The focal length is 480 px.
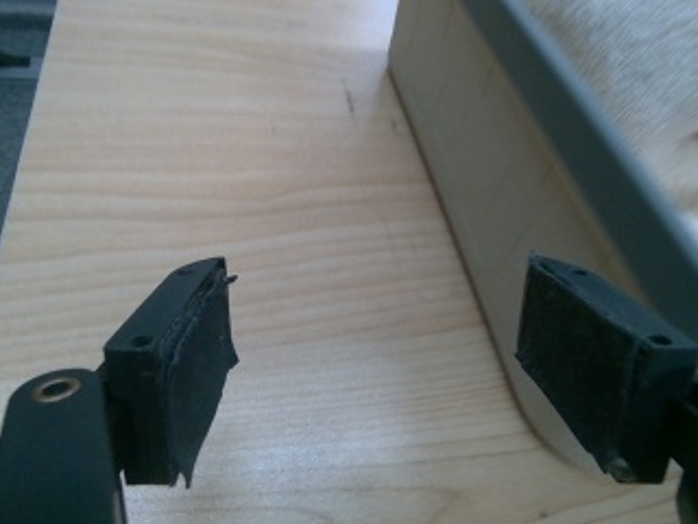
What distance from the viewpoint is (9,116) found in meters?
0.985

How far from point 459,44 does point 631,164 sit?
4.01 inches

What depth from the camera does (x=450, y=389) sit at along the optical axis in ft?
0.550

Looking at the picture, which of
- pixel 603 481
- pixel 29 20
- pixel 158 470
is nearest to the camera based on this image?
pixel 158 470

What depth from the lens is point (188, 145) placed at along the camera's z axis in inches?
8.23

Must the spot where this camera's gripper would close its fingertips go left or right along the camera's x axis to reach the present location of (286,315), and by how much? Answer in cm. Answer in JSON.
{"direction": "left", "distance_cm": 2.7}

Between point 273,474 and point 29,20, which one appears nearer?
point 273,474

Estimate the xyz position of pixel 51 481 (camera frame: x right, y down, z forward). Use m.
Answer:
(-0.032, 0.023, 0.049)

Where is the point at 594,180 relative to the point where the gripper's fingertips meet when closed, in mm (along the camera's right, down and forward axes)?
(54, -27, 2)

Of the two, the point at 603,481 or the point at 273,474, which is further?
the point at 603,481

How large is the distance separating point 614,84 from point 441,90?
7.6 centimetres

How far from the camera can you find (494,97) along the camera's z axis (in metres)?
0.165

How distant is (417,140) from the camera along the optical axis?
238 mm

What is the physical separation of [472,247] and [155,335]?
0.144 meters

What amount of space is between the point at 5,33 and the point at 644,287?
4.759ft

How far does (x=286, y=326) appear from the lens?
6.62 inches

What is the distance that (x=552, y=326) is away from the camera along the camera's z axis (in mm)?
90

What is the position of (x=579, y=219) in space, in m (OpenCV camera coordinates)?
(0.061, -0.011, 0.128)

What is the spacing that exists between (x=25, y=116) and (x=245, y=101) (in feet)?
3.368

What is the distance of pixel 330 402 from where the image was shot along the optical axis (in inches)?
6.12

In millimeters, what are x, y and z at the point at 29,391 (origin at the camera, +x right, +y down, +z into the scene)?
(-44, 18, 63)

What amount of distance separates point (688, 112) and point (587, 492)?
0.120 meters

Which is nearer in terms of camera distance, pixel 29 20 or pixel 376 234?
pixel 376 234

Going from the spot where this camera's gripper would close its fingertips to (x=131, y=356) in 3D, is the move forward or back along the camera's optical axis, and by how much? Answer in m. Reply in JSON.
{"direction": "back", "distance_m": 0.049}

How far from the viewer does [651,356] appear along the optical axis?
0.224 ft

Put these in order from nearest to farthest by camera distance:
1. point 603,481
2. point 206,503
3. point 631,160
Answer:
point 631,160, point 206,503, point 603,481

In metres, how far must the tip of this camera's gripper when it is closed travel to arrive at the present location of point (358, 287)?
0.071
